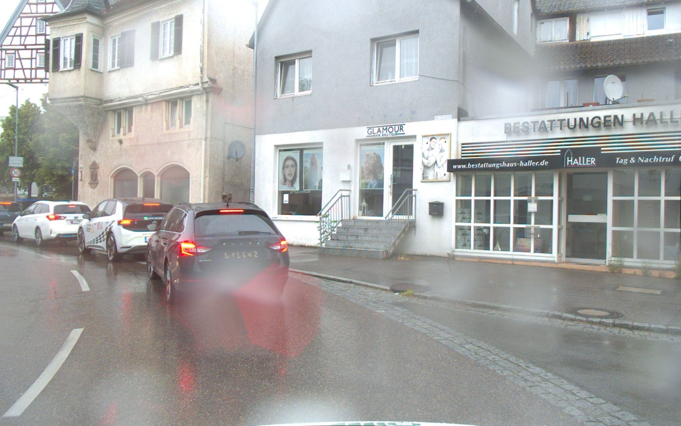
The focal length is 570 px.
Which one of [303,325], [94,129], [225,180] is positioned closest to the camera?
[303,325]

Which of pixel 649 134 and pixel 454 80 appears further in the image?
pixel 454 80

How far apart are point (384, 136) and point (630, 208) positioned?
692 centimetres

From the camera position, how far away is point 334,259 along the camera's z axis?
48.0 ft

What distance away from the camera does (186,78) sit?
876 inches

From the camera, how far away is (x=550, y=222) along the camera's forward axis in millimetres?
14726

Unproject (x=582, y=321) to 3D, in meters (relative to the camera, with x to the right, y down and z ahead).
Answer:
(3.26, 1.48, 7.92)

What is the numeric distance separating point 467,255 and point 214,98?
11856 mm

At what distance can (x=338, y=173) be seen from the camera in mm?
18069

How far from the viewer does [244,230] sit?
26.8ft

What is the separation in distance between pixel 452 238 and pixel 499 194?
1704 millimetres

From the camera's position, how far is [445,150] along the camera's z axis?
16.0 m

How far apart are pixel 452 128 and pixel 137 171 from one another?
1489 cm

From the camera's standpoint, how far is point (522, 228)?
16.3m

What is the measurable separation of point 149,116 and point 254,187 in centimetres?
747

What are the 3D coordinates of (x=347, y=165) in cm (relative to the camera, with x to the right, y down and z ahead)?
(5, -131, 1784)

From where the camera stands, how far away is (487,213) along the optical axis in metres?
17.8

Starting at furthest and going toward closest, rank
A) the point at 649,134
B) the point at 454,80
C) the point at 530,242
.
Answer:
the point at 454,80
the point at 530,242
the point at 649,134

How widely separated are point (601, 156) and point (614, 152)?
1.15ft

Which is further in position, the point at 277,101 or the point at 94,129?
the point at 94,129

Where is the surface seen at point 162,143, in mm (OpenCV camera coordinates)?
(-7589, -2581, 23624)

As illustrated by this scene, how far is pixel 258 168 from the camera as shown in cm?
2003

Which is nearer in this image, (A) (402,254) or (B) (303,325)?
(B) (303,325)
